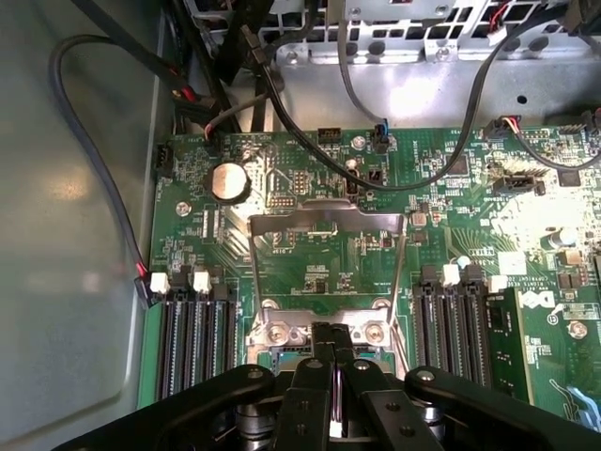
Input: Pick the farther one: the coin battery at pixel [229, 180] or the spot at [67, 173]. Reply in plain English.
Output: Comparing how far the coin battery at pixel [229, 180] and the spot at [67, 173] are from the camera, the farther is the coin battery at pixel [229, 180].
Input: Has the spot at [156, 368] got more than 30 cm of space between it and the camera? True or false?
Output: false
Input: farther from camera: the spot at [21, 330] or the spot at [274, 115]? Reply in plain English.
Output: Of the spot at [21, 330] and the spot at [274, 115], the more remote from the camera is the spot at [274, 115].
